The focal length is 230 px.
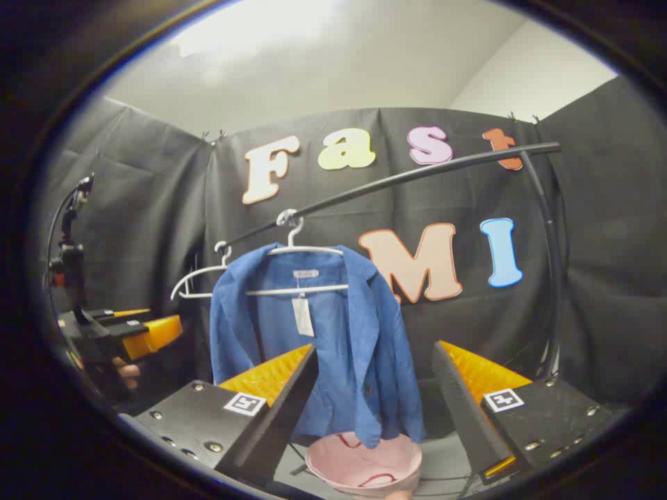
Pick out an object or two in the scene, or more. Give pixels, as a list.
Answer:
- shirt [344, 333]
- hamper [365, 465]

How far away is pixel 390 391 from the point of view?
1.285 ft

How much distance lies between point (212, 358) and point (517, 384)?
0.48 m

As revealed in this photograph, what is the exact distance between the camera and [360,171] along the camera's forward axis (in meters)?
0.81

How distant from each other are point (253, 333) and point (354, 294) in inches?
8.73

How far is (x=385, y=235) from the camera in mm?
717

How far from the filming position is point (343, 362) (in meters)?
0.44

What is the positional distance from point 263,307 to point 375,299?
0.23m

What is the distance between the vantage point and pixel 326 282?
46.6 cm

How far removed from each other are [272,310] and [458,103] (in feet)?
6.37

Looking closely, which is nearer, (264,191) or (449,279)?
(449,279)

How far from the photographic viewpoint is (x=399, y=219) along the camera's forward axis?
74.0 cm

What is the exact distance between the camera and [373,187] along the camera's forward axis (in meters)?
0.34

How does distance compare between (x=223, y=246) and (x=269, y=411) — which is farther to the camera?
(x=223, y=246)

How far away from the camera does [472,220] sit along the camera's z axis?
0.69 metres

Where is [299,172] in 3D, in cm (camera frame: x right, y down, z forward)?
(-14.7, -35.4, 85.2)

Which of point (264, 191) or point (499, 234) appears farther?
point (264, 191)

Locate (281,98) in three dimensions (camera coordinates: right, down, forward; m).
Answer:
(-0.419, -1.149, 1.152)
